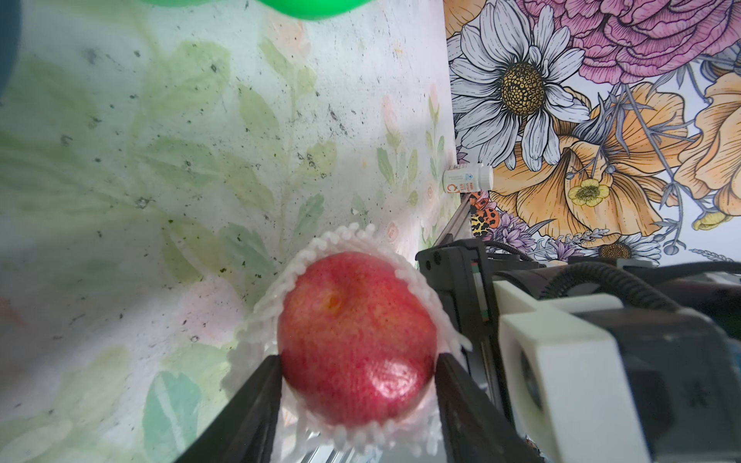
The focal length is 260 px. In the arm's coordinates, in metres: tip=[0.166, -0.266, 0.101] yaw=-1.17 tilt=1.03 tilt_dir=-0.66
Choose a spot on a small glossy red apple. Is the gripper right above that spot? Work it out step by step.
Small glossy red apple: at (357, 340)
Going straight down, the gripper lands at: (363, 370)
Offset right in the picture ≈ -0.011 m
Offset up in the picture ≈ 0.017 m
Picture right, in the arm's axes = (cos(yaw), sin(yaw)) = (cos(-1.17), sin(-1.17)) = (0.390, -0.921)
Picture up, in the arm's axes = (-sin(yaw), cos(yaw)) = (0.921, 0.390)
Move = offset right × picture right + offset up × picture up = -0.011 × (0.390, -0.921) + 0.017 × (0.921, 0.390) = (0.011, 0.017) m
Target = tip + move = (0.166, -0.266) + (0.011, 0.017) = (0.177, -0.249) m
Distance to move = √(0.011² + 0.017²) = 0.02025 m
Lined up (within 0.02 m)? 0.02025 ≥ 0.02, so no
